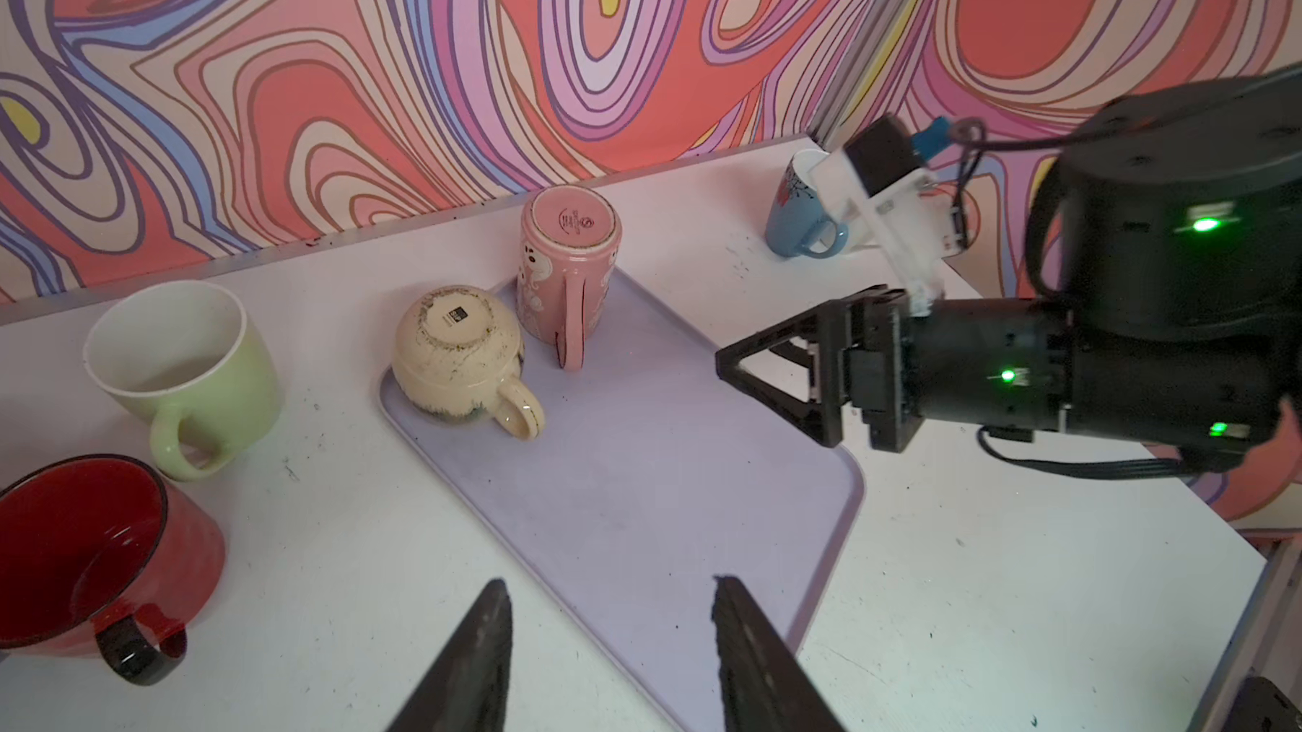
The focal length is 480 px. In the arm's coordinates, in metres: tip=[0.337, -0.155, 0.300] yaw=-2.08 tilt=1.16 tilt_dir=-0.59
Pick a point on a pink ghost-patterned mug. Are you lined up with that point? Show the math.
Pink ghost-patterned mug: pixel (573, 230)
Spot straight below the gripper: (524, 715)
Gap right in the picture ~ 0.001 m
Gap up in the picture ~ 0.297 m
Picture right, in the arm's axes = (cos(yaw), sin(yaw)) = (cos(-2.08), sin(-2.08)) = (-0.487, -0.873)
Picture up, in the arm's axes = (-sin(yaw), cos(yaw)) = (0.873, -0.487)
Move = gap right * picture right + gap up * picture up = 0.001 * (-0.487, -0.873) + 0.297 * (0.873, -0.487) = (0.259, -0.146) m
New position = tip + move = (0.337, -0.155) + (0.259, -0.146) = (0.596, -0.301) m
Distance to move = sqrt(0.259**2 + (-0.146)**2) = 0.297 m
Lined up (within 0.02 m)? 0.297 >= 0.02, so no
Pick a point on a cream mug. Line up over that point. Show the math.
Cream mug: pixel (457, 351)
Spot straight below the gripper: (524, 715)
Gap right in the picture ~ -0.074 m
Gap up in the picture ~ 0.191 m
Picture right, in the arm's axes = (cos(yaw), sin(yaw)) = (cos(-2.08), sin(-2.08)) = (-0.487, -0.873)
Picture up, in the arm's axes = (-sin(yaw), cos(yaw)) = (0.873, -0.487)
Move = gap right * picture right + gap up * picture up = -0.074 * (-0.487, -0.873) + 0.191 * (0.873, -0.487) = (0.203, -0.028) m
New position = tip + move = (0.337, -0.155) + (0.203, -0.028) = (0.540, -0.183) m
Distance to move = sqrt(0.203**2 + (-0.028)**2) = 0.205 m
Lined up before the move (within 0.02 m)? 0.205 >= 0.02, so no
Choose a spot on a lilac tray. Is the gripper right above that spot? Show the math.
Lilac tray: pixel (664, 489)
Spot straight below the gripper: (524, 715)
Gap right in the picture ~ 0.102 m
Gap up in the picture ~ 0.145 m
Picture right, in the arm's axes = (cos(yaw), sin(yaw)) = (cos(-2.08), sin(-2.08)) = (-0.487, -0.873)
Picture up, in the arm's axes = (-sin(yaw), cos(yaw)) = (0.873, -0.487)
Move = gap right * picture right + gap up * picture up = 0.102 * (-0.487, -0.873) + 0.145 * (0.873, -0.487) = (0.077, -0.160) m
New position = tip + move = (0.337, -0.155) + (0.077, -0.160) = (0.414, -0.315) m
Distance to move = sqrt(0.077**2 + (-0.160)**2) = 0.178 m
Lined up (within 0.02 m)? 0.178 >= 0.02, so no
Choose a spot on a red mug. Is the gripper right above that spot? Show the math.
Red mug: pixel (86, 564)
Spot straight below the gripper: (524, 715)
Gap right in the picture ~ -0.278 m
Gap up in the picture ~ 0.069 m
Picture right, in the arm's axes = (cos(yaw), sin(yaw)) = (cos(-2.08), sin(-2.08)) = (-0.487, -0.873)
Picture up, in the arm's axes = (-sin(yaw), cos(yaw)) = (0.873, -0.487)
Move = gap right * picture right + gap up * picture up = -0.278 * (-0.487, -0.873) + 0.069 * (0.873, -0.487) = (0.196, 0.209) m
New position = tip + move = (0.337, -0.155) + (0.196, 0.209) = (0.533, 0.054) m
Distance to move = sqrt(0.196**2 + 0.209**2) = 0.287 m
Lined up (within 0.02 m)? 0.287 >= 0.02, so no
